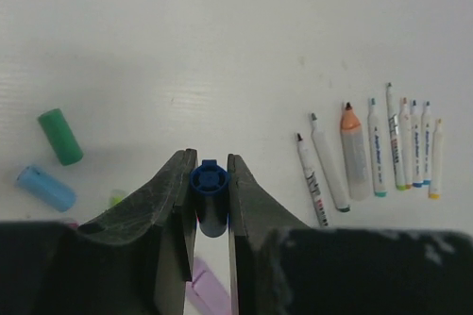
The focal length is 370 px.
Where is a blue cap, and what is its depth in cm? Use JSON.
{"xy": [34, 180], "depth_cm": 19.1}
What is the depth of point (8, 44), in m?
0.19
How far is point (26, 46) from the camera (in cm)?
19.5
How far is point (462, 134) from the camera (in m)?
0.58
